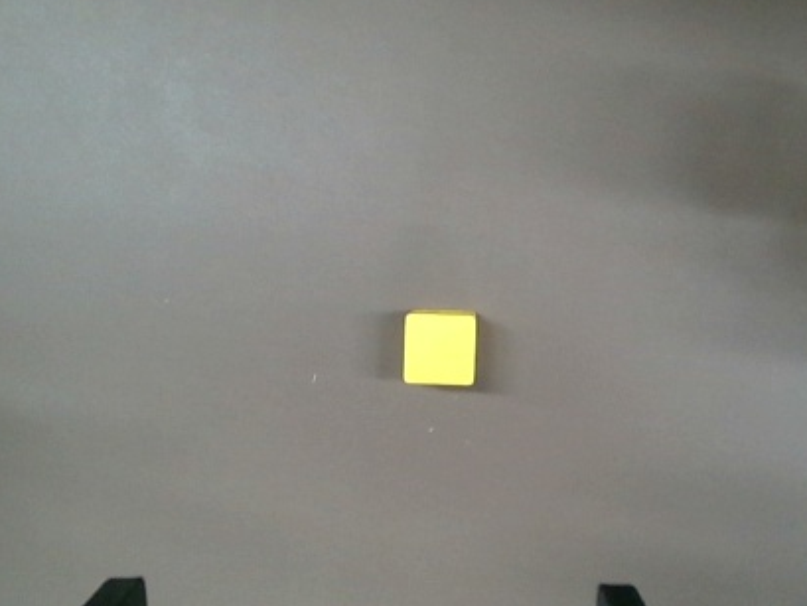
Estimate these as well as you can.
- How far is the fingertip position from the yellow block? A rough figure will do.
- Close to 37 centimeters.
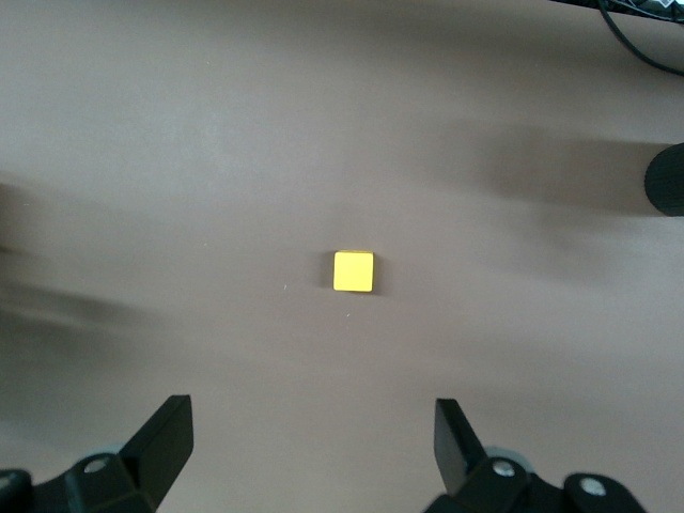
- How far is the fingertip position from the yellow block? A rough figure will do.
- Close to 37 centimeters.
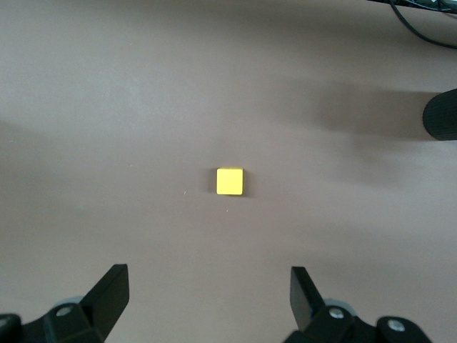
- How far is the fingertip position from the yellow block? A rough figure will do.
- Close to 37 centimeters.
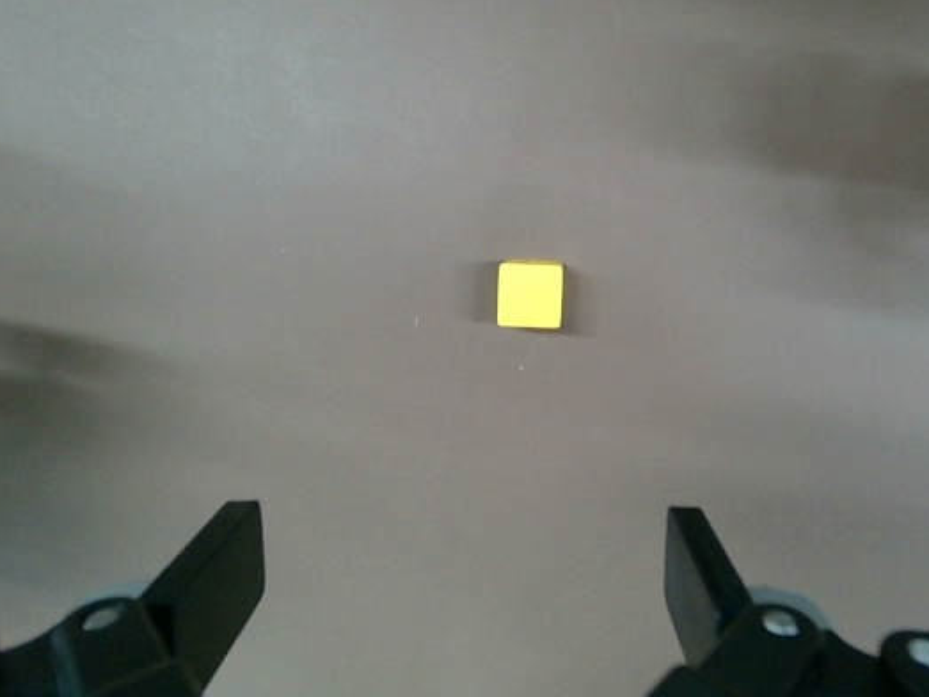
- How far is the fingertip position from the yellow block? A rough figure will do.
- Close to 37 centimeters.
